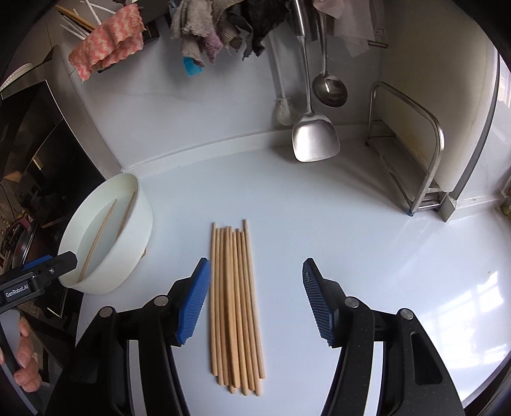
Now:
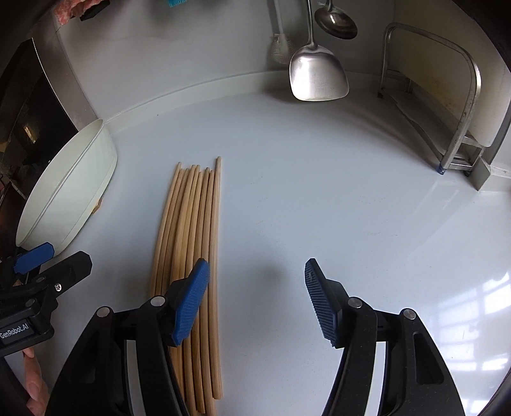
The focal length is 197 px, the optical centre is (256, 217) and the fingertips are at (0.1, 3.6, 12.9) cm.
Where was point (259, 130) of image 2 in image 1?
[272, 192]
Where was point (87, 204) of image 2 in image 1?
[136, 254]
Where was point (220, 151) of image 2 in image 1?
[244, 213]
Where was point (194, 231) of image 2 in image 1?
[237, 278]
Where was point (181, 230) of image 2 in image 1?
[228, 277]
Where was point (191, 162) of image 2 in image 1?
[223, 221]
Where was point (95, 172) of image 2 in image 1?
[141, 228]
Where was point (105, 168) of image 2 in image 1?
[147, 223]
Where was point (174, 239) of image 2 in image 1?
[224, 284]
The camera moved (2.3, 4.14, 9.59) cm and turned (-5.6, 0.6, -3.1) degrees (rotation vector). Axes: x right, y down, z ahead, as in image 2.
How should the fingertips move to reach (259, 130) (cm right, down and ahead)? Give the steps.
Same point in image 1: (272, 192)
Lens distortion: too large to triangulate
Depth by eye ~ 24.3 cm
Right of the camera ~ 0.5 cm
Down from the camera ~ -11.6 cm
Offset = (right, down, depth) - fingertips = (0.5, -11.6, 24.3) - (0.1, 3.6, 12.9) = (0.4, -15.2, 11.4) cm
Between the fingers? no
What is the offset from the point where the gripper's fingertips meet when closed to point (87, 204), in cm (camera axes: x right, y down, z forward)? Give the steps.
Same point in image 1: (136, 254)
Lens distortion: too large to triangulate
Depth by eye ~ 19.7 cm
Right of the camera ~ -23.4 cm
Down from the camera ~ -1.9 cm
Offset = (right, down, depth) - fingertips = (-23.4, -1.9, 19.7) - (0.1, 3.6, 12.9) = (-23.5, -5.5, 6.8) cm
Between the fingers? no
